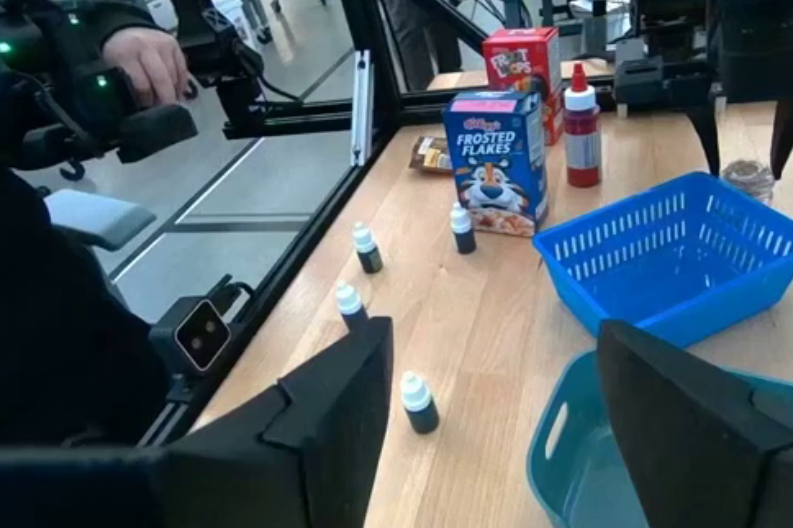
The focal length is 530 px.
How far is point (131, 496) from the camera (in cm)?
3.4
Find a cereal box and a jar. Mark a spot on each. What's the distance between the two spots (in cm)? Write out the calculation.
Cereal box: at (493, 154), depth ≈ 44.6 cm
Jar: at (744, 179), depth ≈ 40.9 cm
Gap in the image plane ≈ 19.2 cm
Depth gap = 44.6 − 40.9 = 3.7 cm
Distance = √(gap in the image plane² + depth gap²) = √(19.2² + 3.7²) = 19.6 cm
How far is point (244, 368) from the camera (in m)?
0.425
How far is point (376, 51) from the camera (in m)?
0.691
